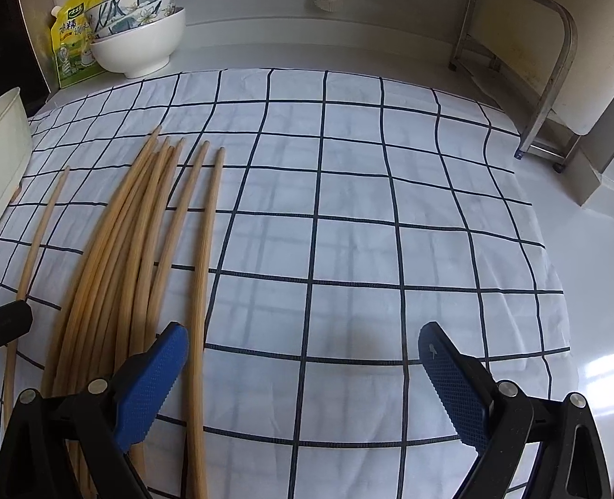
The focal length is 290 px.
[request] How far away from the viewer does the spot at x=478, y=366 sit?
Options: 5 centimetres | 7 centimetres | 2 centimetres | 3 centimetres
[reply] 7 centimetres
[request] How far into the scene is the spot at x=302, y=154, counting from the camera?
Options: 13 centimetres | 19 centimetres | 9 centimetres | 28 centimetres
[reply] 19 centimetres
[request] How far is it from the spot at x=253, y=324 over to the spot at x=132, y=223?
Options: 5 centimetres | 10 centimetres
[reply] 10 centimetres
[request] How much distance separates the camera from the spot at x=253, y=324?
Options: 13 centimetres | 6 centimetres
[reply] 13 centimetres
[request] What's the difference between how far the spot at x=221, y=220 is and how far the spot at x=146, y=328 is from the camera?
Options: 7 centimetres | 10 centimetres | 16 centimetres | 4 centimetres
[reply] 4 centimetres
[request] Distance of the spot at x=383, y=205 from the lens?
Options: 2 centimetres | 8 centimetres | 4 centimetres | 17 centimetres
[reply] 17 centimetres
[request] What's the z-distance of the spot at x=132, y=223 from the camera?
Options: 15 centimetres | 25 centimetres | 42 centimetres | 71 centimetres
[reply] 15 centimetres
